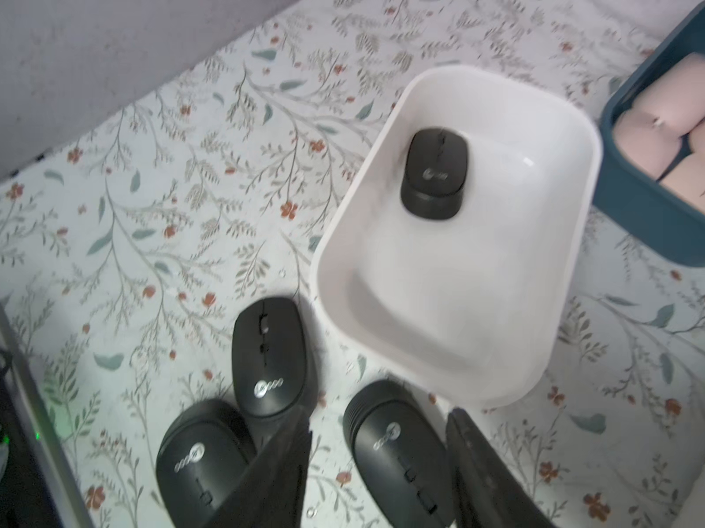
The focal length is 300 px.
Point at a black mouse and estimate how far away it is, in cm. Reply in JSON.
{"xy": [273, 371], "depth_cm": 21.7}
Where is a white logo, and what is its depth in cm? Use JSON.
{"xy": [197, 452], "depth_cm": 20.1}
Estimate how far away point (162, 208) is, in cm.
29.8
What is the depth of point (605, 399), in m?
0.235
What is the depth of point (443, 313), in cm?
26.0
